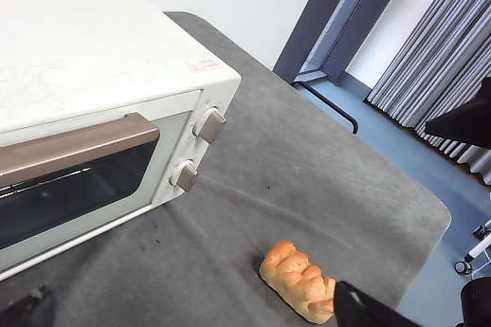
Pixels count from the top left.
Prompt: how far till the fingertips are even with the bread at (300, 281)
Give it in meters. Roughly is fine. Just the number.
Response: 0.34

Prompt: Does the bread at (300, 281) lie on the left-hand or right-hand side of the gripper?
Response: right

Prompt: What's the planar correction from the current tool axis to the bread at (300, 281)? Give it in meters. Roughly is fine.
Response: right by 0.12, then down by 0.20

